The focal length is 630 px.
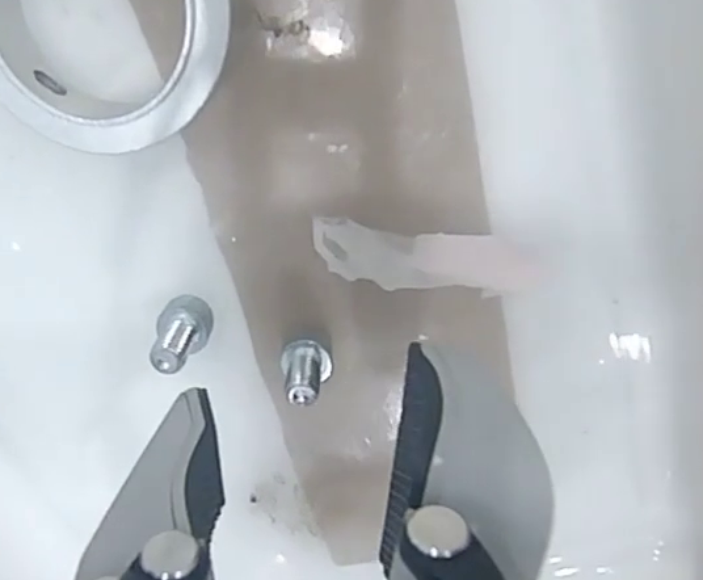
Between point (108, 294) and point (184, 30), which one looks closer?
point (184, 30)

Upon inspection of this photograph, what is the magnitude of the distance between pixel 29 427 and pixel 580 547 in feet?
0.550

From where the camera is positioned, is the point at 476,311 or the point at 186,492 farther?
the point at 476,311

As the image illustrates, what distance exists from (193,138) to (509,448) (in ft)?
0.290

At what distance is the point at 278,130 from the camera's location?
0.136m

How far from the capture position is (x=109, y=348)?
157 millimetres

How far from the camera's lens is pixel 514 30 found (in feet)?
0.425

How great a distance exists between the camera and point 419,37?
0.129 m

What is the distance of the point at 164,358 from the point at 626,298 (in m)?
0.108

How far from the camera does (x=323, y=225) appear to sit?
5.69 inches

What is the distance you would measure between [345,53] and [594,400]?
0.103 metres

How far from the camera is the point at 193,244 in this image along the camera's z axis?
0.479ft

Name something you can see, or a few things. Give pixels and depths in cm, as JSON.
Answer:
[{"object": "brown strip", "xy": [345, 125], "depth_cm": 13.6}]

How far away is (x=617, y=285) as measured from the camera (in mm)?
152

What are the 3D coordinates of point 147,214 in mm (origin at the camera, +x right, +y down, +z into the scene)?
(-44, -17, 143)

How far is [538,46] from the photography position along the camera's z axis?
131 millimetres

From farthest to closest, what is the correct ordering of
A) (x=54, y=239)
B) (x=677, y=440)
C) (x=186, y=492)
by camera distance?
(x=677, y=440) > (x=54, y=239) > (x=186, y=492)

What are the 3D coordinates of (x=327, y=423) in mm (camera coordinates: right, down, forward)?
(-4, 36, 168)
